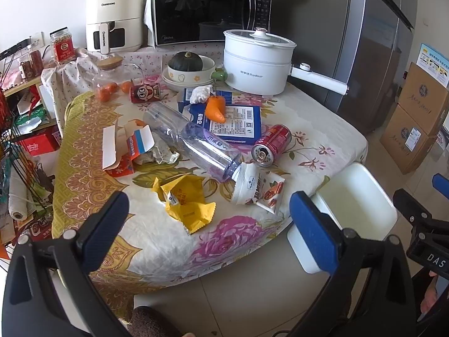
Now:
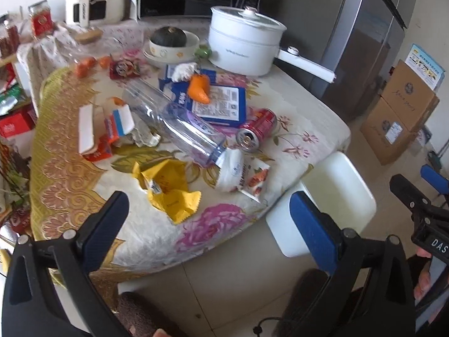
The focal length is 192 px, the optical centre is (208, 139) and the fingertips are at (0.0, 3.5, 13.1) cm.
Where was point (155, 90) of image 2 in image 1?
[174, 112]
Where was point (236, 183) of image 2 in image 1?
[251, 195]
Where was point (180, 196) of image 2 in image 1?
[196, 208]
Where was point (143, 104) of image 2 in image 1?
[163, 125]
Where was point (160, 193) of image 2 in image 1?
[177, 204]
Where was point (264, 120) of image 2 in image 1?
[278, 135]
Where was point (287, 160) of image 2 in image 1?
[303, 174]
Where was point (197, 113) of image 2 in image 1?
[214, 132]
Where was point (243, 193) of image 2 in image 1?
[258, 206]
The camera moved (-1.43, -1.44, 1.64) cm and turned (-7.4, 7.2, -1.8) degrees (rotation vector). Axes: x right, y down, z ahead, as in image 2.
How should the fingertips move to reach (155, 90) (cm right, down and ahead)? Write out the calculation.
Match in image 1: (174, 112)
Lens distortion: small
Corrected for the turn = (174, 112) rotated by (7.4, -7.2, 1.8) degrees = (148, 83)
Parallax in x = 148 - 155 = -7 px, too small to triangulate
Estimated depth: about 33.0 cm
Right of the camera: about -9.6 cm
Down from the camera: about -8.8 cm
From the fingertips = (right, down, depth) - fingertips = (-9.6, -8.8, 33.0) - (0.0, 3.5, 13.1) = (-9.6, -12.3, 19.9) cm
Would closing now pinch that exact spot? no
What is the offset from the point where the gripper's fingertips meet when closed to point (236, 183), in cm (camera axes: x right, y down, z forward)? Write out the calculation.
Match in image 1: (251, 195)
Lens distortion: too large to triangulate
Estimated depth: about 27.7 cm
Right of the camera: about 4.1 cm
Down from the camera: about 6.5 cm
From the fingertips = (right, down, depth) - fingertips = (4.1, 6.5, 27.7) - (0.0, 3.5, 13.1) = (4.1, 3.0, 14.6) cm
Would closing now pinch that exact spot? no
